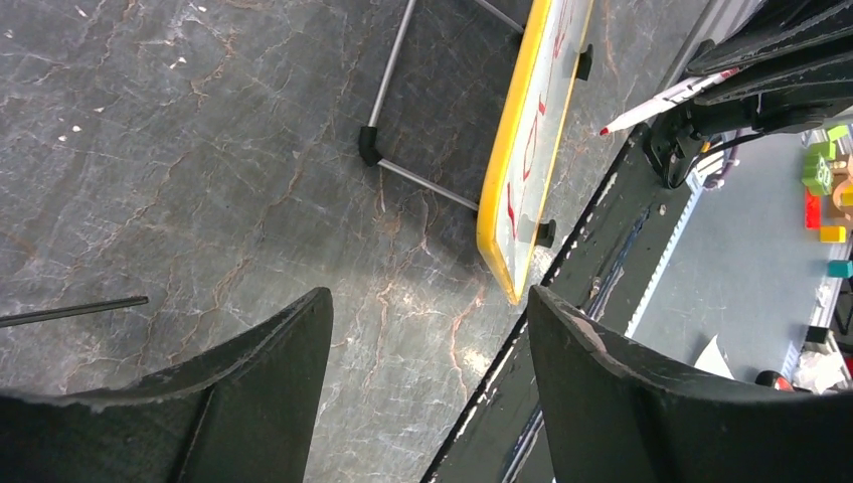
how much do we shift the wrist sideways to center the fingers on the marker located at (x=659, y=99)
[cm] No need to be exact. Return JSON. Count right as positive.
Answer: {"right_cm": 13}
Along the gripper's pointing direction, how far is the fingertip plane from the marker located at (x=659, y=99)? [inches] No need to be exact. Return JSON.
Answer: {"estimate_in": 5}
